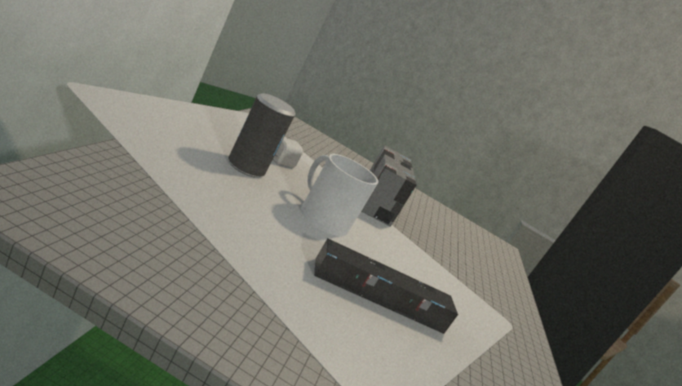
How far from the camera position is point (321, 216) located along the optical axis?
751 mm

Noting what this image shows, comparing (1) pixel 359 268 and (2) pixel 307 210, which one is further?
(2) pixel 307 210

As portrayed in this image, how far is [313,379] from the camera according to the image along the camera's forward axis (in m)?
0.47

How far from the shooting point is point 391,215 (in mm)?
907

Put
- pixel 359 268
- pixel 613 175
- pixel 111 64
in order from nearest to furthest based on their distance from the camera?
pixel 359 268 < pixel 111 64 < pixel 613 175

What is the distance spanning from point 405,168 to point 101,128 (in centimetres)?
62.3

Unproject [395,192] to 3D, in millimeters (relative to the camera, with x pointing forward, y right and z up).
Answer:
(892, 97, 1)

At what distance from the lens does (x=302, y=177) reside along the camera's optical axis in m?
0.91

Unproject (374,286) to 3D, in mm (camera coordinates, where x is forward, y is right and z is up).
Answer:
(635, 43, -118)

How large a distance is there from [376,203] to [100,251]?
0.52 m

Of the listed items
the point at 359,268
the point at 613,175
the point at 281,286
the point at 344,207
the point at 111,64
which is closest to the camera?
the point at 281,286

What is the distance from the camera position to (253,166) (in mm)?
788

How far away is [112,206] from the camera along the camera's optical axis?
1.798 ft

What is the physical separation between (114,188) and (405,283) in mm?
375

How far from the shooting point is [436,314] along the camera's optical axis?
2.141 ft

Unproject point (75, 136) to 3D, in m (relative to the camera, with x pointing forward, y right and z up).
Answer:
(0.956, -0.509, 0.108)

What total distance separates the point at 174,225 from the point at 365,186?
0.928ft

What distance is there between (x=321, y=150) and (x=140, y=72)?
41.2cm

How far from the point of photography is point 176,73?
1175mm

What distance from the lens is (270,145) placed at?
0.78m

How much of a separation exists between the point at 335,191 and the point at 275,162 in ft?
0.70

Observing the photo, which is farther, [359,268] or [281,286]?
[359,268]
